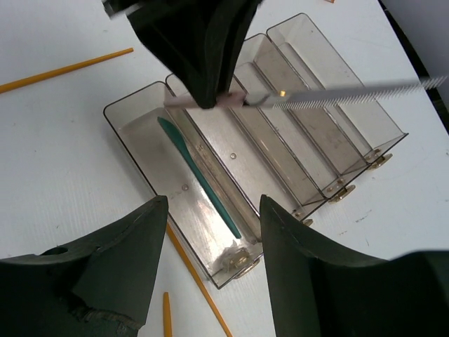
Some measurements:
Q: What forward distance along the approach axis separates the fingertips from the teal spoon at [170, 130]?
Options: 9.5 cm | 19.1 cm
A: 19.1 cm
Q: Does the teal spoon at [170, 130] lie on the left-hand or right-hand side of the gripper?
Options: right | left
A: left
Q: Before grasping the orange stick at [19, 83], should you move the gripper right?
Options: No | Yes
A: No
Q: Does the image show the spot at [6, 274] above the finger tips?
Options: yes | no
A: no
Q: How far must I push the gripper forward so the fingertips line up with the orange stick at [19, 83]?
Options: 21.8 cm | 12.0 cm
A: 21.8 cm
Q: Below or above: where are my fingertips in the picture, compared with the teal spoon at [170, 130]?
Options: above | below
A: below
